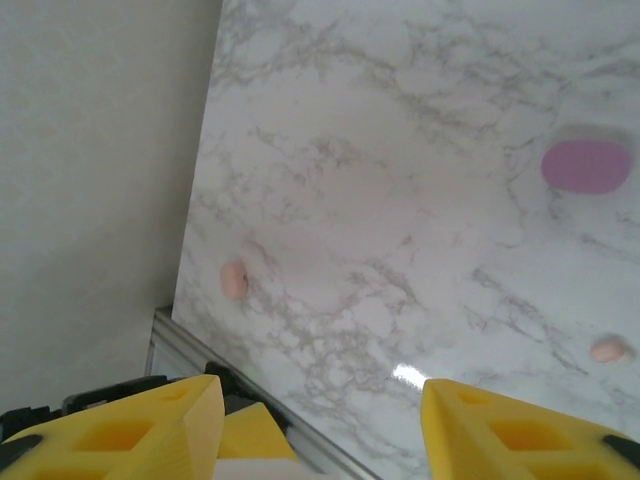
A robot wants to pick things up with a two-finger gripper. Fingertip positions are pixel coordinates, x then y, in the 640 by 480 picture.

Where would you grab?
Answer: [[573, 206], [598, 132]]

